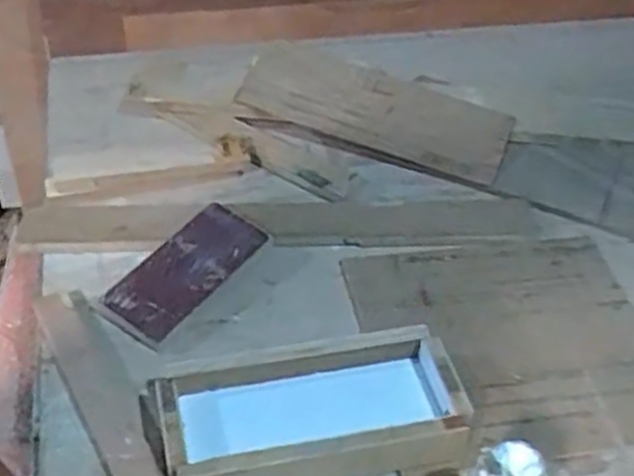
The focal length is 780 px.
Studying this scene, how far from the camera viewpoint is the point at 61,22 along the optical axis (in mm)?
1572

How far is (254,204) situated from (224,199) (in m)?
0.04

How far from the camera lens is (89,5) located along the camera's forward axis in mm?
1548

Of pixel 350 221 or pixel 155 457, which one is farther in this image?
pixel 350 221

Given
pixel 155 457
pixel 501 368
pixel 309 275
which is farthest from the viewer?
pixel 309 275

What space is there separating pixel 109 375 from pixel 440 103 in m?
0.60

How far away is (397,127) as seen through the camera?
3.565ft

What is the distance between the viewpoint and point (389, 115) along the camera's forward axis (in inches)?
42.99

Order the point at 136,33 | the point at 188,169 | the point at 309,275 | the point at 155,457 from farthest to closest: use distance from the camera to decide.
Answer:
the point at 136,33, the point at 188,169, the point at 309,275, the point at 155,457

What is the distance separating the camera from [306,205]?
985 millimetres

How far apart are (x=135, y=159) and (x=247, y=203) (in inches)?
6.79

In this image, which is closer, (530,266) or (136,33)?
(530,266)

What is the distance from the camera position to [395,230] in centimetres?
96.4

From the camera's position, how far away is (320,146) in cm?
106.1

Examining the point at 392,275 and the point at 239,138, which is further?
the point at 239,138

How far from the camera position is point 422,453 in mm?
714

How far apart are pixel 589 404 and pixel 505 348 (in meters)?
0.10

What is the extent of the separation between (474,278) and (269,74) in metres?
0.42

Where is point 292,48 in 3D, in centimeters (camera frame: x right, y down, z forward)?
(-3.7, -27.1, 115.3)

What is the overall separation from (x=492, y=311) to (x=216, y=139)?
0.41 m

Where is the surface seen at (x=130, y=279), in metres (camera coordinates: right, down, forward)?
(-0.206, 0.046, 0.851)

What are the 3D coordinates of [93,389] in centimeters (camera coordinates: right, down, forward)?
(-22.4, 15.2, 76.7)

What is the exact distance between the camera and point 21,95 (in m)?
1.67
